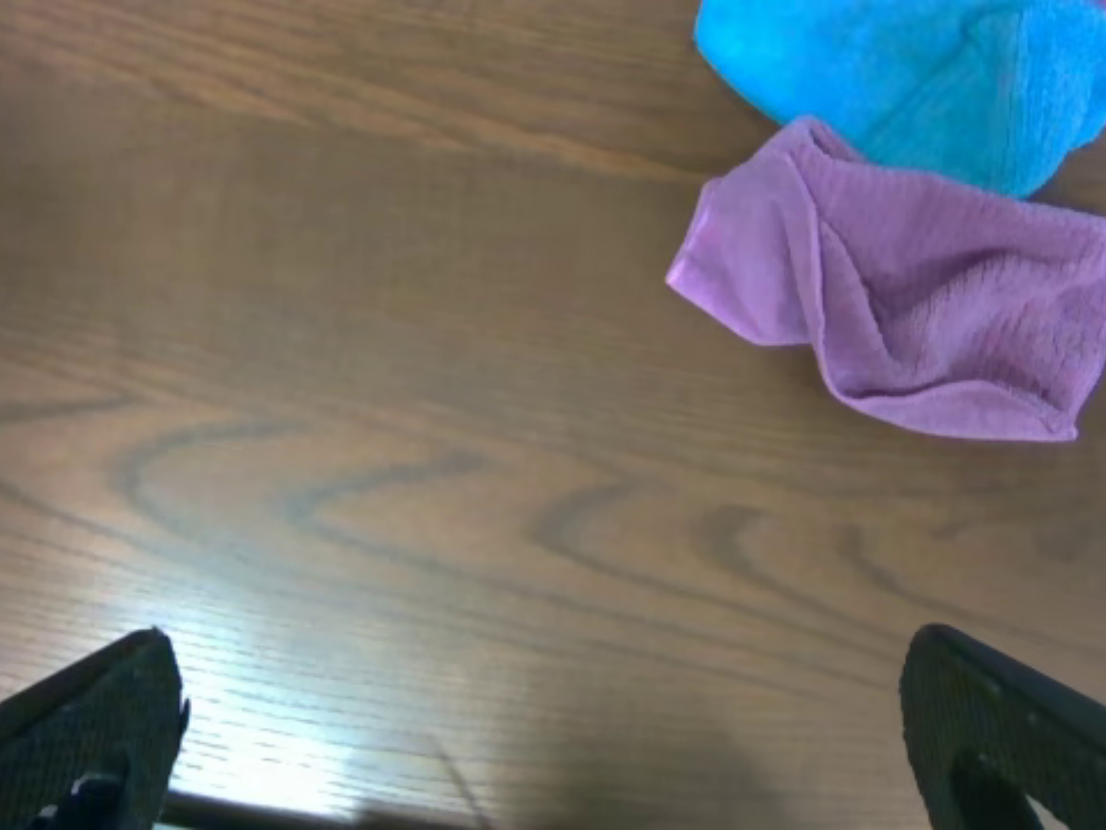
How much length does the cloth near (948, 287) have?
About 241 mm
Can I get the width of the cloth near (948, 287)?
About 128 mm
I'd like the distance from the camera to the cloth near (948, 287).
About 402 mm
